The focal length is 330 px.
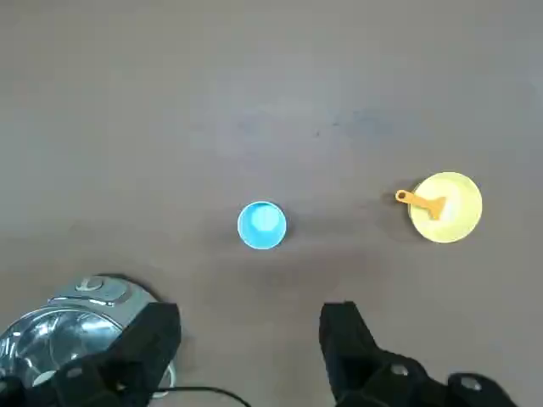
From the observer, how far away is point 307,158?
579 millimetres

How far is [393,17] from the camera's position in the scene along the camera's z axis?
1.789 ft

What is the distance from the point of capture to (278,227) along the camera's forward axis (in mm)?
575

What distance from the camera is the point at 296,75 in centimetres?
56.1

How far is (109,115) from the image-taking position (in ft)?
1.893

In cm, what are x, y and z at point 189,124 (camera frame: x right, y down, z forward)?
(-14.8, -14.6, 57.6)

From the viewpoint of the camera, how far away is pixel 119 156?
587mm

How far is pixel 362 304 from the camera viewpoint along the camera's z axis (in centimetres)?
61.2

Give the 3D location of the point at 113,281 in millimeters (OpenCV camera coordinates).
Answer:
(-279, 129, 566)

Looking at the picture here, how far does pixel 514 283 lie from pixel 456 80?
0.384 metres

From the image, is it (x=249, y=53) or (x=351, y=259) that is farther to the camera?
(x=351, y=259)

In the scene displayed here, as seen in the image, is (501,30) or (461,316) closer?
(501,30)

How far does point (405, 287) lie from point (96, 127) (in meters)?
0.632

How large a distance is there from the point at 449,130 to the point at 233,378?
0.612m

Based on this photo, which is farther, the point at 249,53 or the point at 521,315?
the point at 521,315

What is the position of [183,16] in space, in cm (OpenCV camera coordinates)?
(-15.3, -32.4, 55.2)

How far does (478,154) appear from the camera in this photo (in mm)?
571

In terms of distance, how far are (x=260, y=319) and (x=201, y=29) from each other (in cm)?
52.9

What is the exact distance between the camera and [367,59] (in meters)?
0.555

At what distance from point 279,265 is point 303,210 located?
0.366 ft

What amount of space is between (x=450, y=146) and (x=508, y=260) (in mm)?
239
